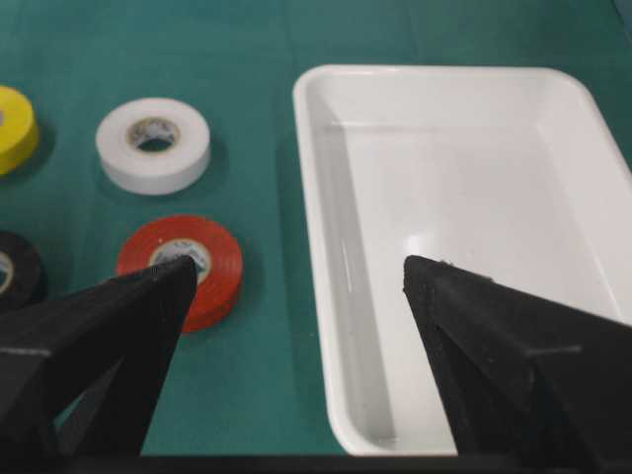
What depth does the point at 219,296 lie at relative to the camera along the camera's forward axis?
0.365 metres

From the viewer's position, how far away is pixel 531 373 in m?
0.084

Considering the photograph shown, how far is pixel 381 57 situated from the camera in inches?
21.16

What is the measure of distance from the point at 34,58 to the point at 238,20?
0.168 meters

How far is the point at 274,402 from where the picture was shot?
34.9cm

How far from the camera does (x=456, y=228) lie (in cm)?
43.4

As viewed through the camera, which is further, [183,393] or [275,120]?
[275,120]

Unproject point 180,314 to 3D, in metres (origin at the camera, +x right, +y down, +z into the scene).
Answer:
(-0.030, 0.015, 0.144)

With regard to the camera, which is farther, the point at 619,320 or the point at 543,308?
the point at 619,320

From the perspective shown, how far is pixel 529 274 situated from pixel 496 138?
12.6 centimetres

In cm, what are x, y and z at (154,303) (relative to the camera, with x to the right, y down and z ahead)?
(-3.1, 1.1, 12.6)

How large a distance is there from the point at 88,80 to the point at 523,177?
1.097 feet

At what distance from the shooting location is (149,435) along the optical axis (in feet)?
1.090

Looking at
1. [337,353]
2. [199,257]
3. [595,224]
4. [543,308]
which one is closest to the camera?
[543,308]

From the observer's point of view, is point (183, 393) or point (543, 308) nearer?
point (543, 308)

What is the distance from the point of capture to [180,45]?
1.712 feet

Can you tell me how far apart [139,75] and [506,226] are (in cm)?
29.7

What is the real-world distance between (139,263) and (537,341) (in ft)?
1.023

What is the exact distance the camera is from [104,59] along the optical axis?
50.3 cm

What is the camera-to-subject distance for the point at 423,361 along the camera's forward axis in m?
0.371

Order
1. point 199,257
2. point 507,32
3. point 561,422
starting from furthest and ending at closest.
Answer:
1. point 507,32
2. point 199,257
3. point 561,422

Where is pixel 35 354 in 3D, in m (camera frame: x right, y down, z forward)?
(-0.038, 0.015, 0.088)

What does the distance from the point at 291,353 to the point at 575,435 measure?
29.6 cm
